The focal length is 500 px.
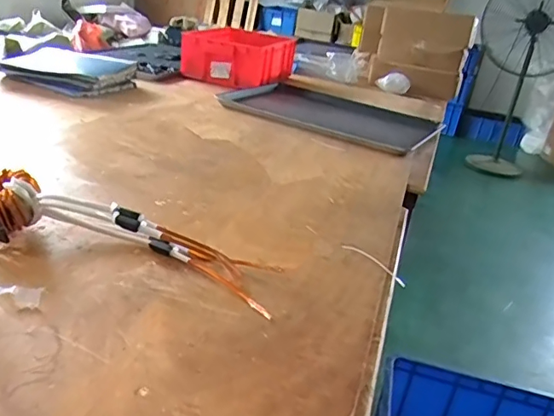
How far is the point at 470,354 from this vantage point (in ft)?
5.592

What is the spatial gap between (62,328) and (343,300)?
0.324 meters

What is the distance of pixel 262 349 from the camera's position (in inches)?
20.87

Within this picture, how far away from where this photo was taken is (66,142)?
0.990 metres

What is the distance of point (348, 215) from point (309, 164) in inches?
9.10

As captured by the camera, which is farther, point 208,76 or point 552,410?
point 208,76

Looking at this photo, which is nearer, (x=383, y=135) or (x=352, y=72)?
(x=383, y=135)

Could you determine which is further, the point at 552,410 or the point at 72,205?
the point at 552,410

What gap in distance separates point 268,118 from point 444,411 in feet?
2.942

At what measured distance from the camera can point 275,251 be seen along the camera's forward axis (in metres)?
0.716

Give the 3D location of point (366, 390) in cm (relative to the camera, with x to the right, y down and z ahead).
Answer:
(9.3, 18.9, 51.6)

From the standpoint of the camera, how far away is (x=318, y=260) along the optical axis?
0.710 metres

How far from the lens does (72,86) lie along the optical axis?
131.8 cm

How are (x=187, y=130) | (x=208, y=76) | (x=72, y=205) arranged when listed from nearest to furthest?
(x=72, y=205)
(x=187, y=130)
(x=208, y=76)

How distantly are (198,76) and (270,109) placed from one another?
0.341m

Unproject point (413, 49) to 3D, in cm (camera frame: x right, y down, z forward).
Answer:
(53.3, -61.6, 193.7)

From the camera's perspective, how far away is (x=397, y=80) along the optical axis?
6.146 ft

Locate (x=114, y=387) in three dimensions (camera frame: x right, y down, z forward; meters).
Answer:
(-0.149, 0.165, 0.457)

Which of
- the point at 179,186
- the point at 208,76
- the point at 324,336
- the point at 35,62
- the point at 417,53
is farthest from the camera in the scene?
the point at 417,53

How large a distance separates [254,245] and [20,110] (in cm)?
76.7

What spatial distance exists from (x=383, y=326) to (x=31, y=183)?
493mm

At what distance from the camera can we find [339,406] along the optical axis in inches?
18.67

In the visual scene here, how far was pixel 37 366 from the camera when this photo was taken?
466 mm
